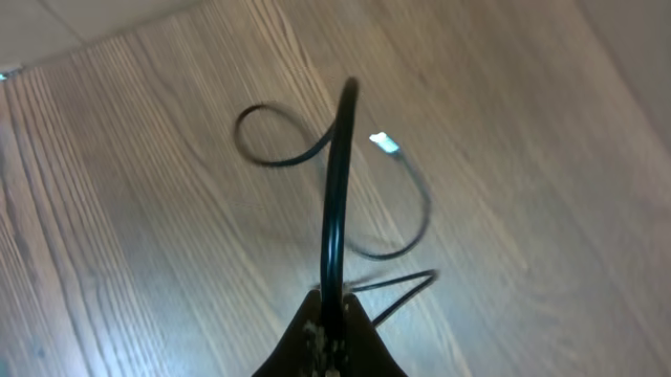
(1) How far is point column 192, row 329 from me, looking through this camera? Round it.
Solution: Depth: 0.36 metres.
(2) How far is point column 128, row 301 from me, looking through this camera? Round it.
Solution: Depth: 0.36 metres.
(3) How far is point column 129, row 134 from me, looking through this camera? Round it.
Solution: Depth: 0.38 metres.
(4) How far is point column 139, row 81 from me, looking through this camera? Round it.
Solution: Depth: 0.39 metres.
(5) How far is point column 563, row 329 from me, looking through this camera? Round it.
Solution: Depth: 0.40 metres.
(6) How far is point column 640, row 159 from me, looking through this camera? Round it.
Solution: Depth: 0.44 metres.
